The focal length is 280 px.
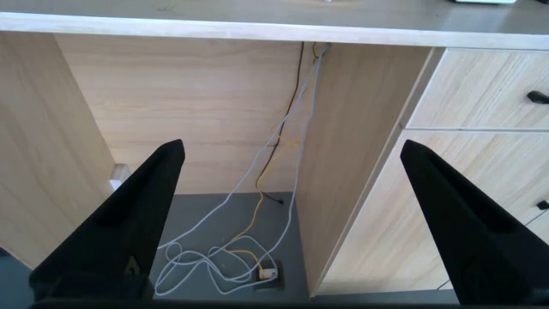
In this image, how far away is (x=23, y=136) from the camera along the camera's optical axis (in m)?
0.67

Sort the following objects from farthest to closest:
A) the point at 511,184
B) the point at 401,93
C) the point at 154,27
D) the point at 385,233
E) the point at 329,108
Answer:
the point at 329,108 → the point at 385,233 → the point at 511,184 → the point at 401,93 → the point at 154,27

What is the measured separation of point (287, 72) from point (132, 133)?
57.8 centimetres

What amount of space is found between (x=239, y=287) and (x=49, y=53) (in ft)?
2.99

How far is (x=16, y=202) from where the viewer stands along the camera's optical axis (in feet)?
2.14

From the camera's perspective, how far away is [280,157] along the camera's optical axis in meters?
1.13

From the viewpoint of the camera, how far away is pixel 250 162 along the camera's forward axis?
3.767 ft

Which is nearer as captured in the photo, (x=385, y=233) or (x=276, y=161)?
(x=385, y=233)

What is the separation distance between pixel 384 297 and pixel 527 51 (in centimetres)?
83.8

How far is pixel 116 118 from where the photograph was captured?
0.96m

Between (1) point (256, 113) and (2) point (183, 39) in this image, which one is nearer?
(2) point (183, 39)

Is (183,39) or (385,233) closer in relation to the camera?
(385,233)

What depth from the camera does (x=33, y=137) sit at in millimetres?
691

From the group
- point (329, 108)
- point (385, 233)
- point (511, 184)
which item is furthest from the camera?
point (329, 108)

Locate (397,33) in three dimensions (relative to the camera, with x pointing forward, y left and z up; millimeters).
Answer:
(318, -134, 146)

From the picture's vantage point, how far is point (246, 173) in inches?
46.88

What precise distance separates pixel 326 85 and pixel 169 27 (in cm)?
55.0

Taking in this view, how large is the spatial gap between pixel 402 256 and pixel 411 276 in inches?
6.53

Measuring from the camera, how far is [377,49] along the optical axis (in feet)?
1.64

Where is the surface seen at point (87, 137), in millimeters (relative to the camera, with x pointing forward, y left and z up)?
(901, 590, 88)

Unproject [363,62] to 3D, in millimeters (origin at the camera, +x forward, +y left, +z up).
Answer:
(555, -167, 198)

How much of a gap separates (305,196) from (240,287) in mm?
400

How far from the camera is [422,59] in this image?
14.48 inches
